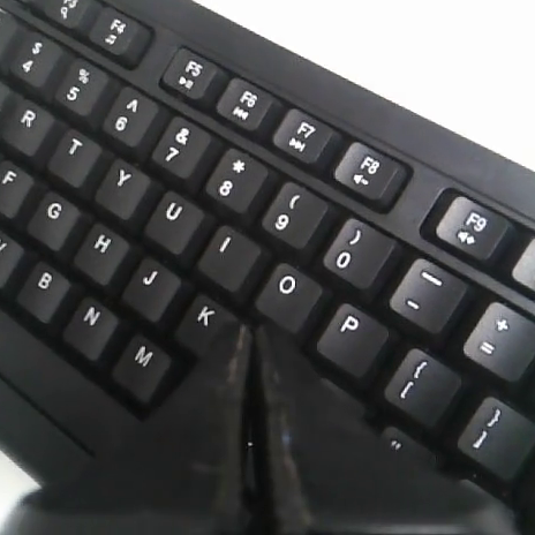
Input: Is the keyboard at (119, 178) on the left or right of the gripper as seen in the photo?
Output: left
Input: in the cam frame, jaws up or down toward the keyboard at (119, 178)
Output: up
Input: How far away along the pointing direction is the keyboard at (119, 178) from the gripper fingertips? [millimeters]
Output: 60
